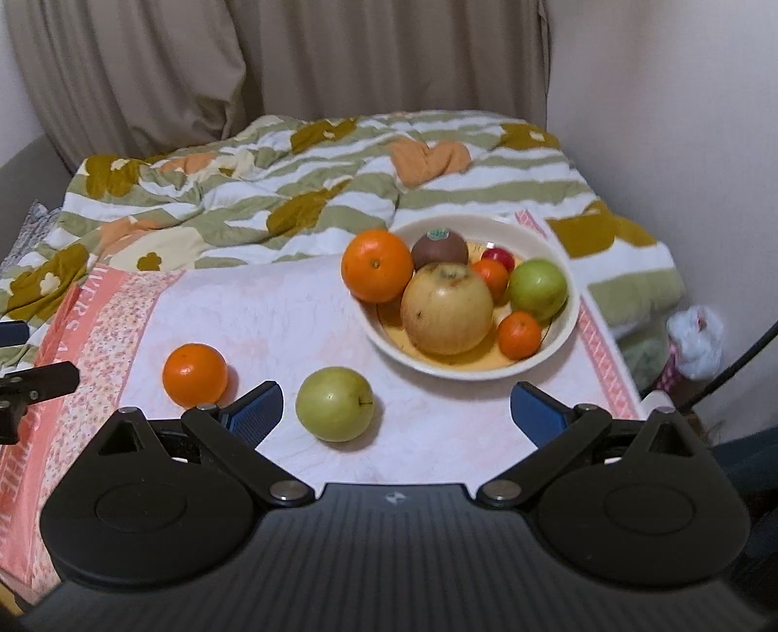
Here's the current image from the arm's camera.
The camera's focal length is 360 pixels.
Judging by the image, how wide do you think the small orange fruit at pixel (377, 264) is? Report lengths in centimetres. About 5.7 centimetres.
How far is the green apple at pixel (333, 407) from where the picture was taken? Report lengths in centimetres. About 22.8 centimetres.
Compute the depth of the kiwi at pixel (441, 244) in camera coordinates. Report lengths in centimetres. About 32.4 centimetres.
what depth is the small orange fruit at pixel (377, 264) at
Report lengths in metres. About 0.276 metres.
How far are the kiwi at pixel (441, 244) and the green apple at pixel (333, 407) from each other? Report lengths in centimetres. About 17.4 centimetres.
